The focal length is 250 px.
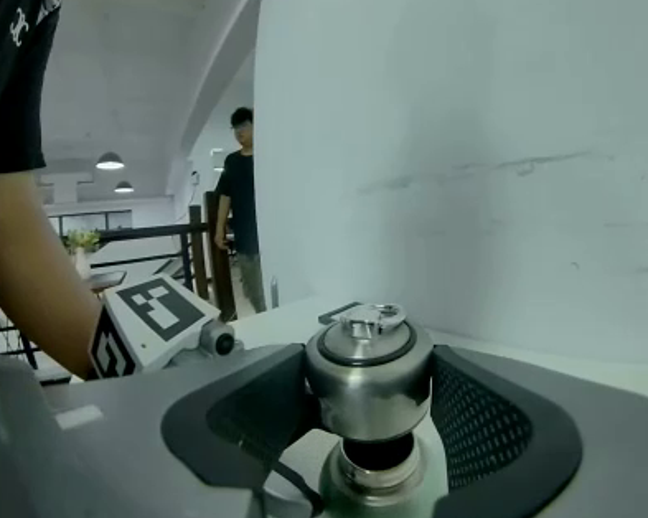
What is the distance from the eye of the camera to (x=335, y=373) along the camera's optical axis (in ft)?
0.296

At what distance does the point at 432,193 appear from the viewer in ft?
1.296

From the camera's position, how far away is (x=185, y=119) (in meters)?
2.639

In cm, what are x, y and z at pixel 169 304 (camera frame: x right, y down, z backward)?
(-12.8, 3.9, -19.6)

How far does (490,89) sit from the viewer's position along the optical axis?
272mm

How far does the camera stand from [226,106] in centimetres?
325.5

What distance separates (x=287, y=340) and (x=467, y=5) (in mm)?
703

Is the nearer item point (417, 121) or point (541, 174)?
point (541, 174)

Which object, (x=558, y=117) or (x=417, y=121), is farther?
(x=417, y=121)

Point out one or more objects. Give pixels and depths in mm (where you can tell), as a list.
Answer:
- person (236, 202)
- steel lid (368, 373): 87 mm

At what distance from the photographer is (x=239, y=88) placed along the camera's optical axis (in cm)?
287.9

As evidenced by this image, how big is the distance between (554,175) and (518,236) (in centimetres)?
10.2

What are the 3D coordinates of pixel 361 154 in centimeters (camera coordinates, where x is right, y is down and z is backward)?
(7.9, -23.2, -51.6)

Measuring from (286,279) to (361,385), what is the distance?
835mm

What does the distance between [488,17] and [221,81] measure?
2180 millimetres

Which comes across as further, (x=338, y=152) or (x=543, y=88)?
(x=338, y=152)

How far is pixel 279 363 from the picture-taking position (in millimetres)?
88

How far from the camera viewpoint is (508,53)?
23.1cm
